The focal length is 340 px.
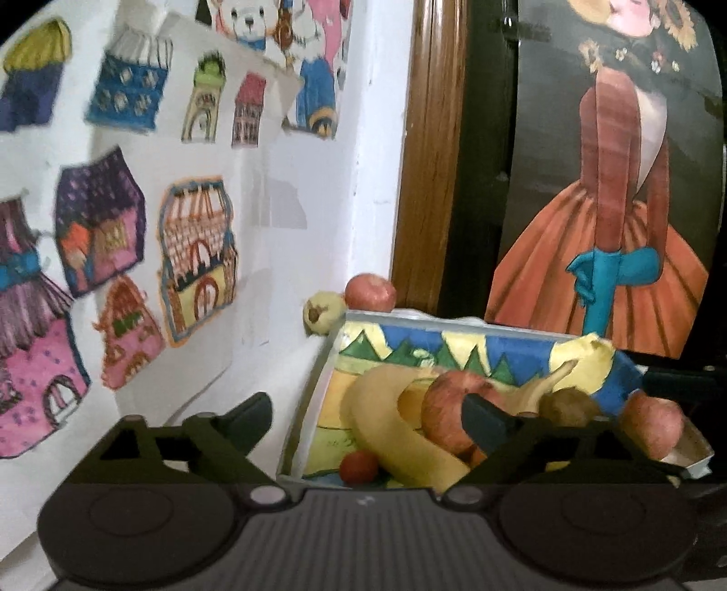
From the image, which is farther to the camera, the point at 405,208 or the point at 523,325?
the point at 523,325

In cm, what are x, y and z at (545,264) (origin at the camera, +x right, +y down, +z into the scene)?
(37.8, -10.8, 63.2)

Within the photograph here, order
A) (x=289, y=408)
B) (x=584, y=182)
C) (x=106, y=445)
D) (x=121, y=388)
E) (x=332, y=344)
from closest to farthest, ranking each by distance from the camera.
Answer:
1. (x=106, y=445)
2. (x=121, y=388)
3. (x=289, y=408)
4. (x=332, y=344)
5. (x=584, y=182)

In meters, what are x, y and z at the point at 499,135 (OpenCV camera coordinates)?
(0.265, -0.357, 0.563)

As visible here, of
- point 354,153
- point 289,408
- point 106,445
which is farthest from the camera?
point 354,153

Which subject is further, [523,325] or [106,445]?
[523,325]

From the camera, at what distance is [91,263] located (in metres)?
0.12

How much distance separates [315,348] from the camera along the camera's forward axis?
0.38m

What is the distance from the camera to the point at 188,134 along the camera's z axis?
0.16 metres

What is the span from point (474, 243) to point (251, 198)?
52.3 cm

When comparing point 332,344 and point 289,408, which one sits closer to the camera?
point 289,408

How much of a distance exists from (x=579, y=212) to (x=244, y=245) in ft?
2.11

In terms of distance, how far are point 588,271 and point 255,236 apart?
2.182 ft

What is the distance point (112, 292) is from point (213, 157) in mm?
114

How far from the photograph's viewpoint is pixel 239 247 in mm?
245

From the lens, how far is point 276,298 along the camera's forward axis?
324mm

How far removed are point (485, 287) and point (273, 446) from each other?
22.99 inches

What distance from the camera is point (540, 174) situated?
568 millimetres

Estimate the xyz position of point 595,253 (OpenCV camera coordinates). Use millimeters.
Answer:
(490, -132, 588)

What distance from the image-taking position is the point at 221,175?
0.21 m

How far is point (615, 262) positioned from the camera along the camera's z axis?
22.81 inches

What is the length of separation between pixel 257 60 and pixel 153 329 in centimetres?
21.2

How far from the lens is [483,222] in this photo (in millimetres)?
638
